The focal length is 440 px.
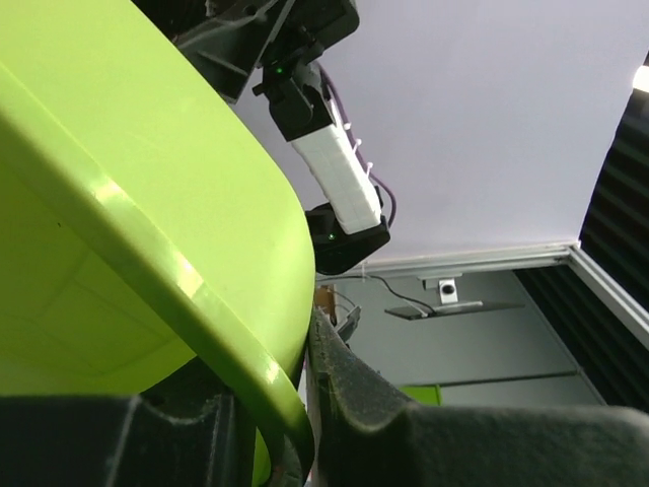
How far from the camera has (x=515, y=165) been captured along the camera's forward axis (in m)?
0.942

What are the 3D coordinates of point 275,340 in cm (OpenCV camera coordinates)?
(-1.1, 2.1, 9.6)

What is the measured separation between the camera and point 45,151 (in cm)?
6.2

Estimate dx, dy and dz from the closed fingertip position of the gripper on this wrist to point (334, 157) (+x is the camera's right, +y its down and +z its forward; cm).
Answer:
(2.6, -12.1, 37.7)

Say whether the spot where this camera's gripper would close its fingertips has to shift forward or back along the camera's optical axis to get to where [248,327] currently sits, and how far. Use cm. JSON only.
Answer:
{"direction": "back", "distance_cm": 5.8}

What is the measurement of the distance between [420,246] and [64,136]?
3.362 feet

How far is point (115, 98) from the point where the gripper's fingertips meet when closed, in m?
0.081

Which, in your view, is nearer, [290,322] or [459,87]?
[290,322]

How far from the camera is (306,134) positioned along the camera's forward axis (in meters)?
0.491

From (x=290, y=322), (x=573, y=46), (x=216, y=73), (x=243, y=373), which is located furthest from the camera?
(x=573, y=46)

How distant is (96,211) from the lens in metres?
0.066

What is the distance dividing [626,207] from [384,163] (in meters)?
2.728

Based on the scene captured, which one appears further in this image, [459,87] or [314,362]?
[459,87]

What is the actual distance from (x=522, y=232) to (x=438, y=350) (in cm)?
277.7

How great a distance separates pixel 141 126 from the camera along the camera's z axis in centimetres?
9.7

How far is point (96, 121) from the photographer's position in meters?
0.086

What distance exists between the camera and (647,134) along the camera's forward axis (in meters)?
2.797

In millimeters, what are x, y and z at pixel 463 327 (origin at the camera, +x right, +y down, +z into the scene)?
(1163, 705, 3792)

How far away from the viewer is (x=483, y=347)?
366.2cm

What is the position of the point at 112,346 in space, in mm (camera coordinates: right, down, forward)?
(-79, 39, 157)

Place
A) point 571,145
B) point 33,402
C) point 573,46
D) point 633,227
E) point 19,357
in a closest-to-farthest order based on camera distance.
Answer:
point 33,402 → point 19,357 → point 573,46 → point 571,145 → point 633,227

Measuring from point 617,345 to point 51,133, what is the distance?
3942 mm

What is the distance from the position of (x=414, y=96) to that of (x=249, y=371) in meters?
0.853

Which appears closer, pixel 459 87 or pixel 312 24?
pixel 312 24

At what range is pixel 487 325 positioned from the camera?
3807 mm

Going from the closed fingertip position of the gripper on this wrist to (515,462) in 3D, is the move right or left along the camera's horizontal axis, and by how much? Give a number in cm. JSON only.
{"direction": "right", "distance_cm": 2.9}

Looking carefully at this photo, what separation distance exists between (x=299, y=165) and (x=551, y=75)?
0.495m
